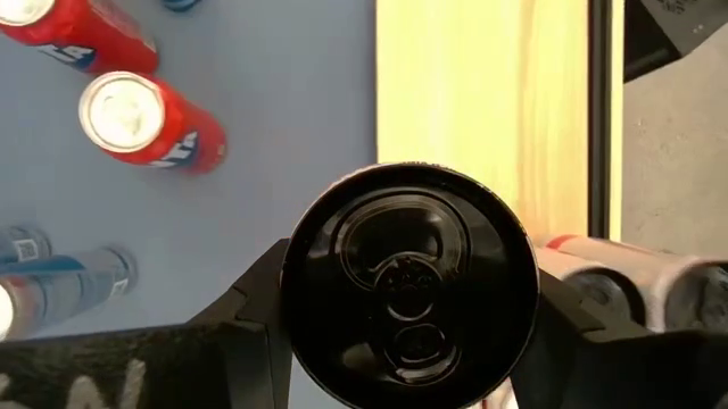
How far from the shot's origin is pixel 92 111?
0.245 metres

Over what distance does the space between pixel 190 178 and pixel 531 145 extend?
0.332 meters

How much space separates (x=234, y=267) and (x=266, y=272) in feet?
1.022

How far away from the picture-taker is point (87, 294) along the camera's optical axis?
0.300 meters

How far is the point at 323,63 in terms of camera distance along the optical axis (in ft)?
1.228

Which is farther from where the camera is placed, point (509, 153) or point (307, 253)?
point (509, 153)

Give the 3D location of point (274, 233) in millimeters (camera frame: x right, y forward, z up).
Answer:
(-94, 374, -27)

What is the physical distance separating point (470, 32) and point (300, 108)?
0.580 ft

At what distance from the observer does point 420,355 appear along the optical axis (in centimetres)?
8.5

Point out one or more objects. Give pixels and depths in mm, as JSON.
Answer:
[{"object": "shelf", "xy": [478, 91], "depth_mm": 339}, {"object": "slim can", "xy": [410, 282], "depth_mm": 85}]

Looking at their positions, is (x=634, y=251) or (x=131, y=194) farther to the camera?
(x=131, y=194)

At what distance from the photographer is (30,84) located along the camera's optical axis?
0.361 m

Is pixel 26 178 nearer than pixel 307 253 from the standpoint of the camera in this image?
No

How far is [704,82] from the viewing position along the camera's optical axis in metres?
1.225

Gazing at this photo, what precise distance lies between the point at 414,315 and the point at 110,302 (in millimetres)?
395

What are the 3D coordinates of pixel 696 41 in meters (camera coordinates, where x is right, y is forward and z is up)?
(0.594, 0.662, 0.298)

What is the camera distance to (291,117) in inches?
14.71

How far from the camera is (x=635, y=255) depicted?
0.745 feet
